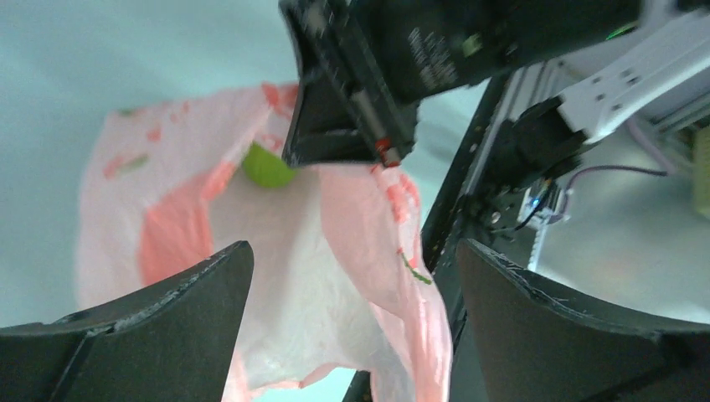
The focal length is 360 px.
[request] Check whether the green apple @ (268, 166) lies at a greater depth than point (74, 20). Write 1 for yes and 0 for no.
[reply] 0
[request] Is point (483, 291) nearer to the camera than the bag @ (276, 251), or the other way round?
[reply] point (483, 291)
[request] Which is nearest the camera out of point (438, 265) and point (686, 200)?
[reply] point (438, 265)
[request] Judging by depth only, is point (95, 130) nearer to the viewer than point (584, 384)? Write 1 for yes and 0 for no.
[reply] 0
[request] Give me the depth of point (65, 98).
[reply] 16.9 in
